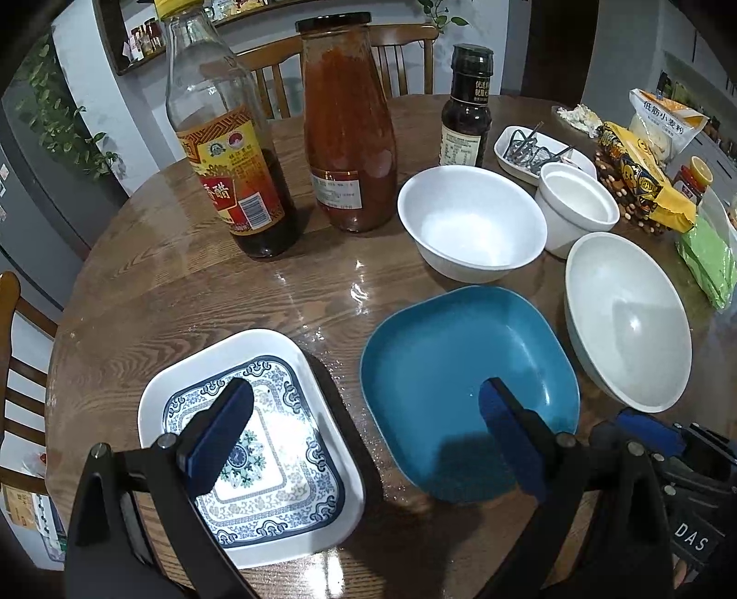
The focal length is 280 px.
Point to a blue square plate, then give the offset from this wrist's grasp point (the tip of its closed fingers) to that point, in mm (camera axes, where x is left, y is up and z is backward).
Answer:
(461, 383), offset (-59, -18, -41)

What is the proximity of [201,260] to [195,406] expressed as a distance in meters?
0.155

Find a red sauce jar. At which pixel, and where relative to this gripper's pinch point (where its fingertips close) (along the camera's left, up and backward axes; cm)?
[350,129], offset (1.3, 15.0, -3.4)

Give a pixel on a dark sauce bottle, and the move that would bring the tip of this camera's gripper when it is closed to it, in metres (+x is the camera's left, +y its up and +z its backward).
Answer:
(468, 111), offset (-0.080, 0.190, -0.052)

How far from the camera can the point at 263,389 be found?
17.3cm

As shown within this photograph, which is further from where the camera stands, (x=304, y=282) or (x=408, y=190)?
(x=304, y=282)

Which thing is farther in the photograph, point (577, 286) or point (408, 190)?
point (408, 190)

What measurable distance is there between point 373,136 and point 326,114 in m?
0.037

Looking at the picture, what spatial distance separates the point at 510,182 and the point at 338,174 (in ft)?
0.471

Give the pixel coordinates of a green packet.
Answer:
[710,263]

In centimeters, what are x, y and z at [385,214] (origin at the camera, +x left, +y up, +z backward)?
(-1.4, 7.6, -23.9)

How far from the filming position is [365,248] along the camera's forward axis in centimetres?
24.1

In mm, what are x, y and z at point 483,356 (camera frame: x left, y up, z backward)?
(-77, -37, -178)

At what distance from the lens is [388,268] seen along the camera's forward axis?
228 mm

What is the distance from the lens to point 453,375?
0.174 meters

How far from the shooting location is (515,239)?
207 millimetres

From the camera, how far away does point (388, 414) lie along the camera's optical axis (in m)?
0.162

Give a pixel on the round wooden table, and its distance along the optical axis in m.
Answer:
(184, 295), 0.232 m

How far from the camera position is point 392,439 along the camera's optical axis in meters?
0.148

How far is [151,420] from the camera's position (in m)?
0.150

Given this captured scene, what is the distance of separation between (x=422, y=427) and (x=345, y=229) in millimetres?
175

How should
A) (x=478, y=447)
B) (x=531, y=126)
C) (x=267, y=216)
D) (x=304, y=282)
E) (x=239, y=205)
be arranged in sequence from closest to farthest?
(x=478, y=447)
(x=239, y=205)
(x=267, y=216)
(x=304, y=282)
(x=531, y=126)

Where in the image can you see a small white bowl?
(578,208)
